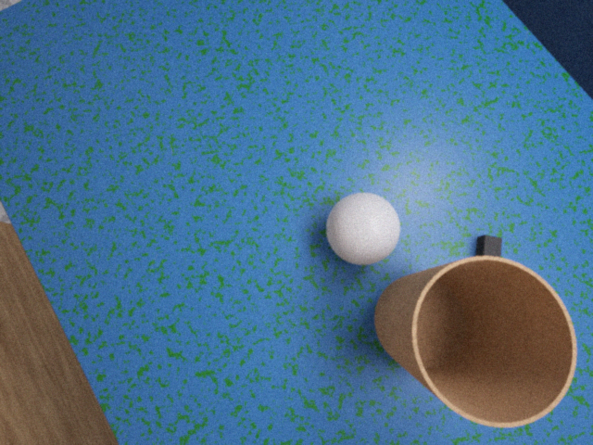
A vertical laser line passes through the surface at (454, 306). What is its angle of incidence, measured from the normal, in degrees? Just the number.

0

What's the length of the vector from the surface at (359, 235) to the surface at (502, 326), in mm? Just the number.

127

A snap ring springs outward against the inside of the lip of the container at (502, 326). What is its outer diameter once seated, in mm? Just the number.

90

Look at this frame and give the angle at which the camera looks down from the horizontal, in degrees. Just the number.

78

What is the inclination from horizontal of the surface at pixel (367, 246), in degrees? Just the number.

38

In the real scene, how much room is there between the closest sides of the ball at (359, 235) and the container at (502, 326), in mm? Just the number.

23

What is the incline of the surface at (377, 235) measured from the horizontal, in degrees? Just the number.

23

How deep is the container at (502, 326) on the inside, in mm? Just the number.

115

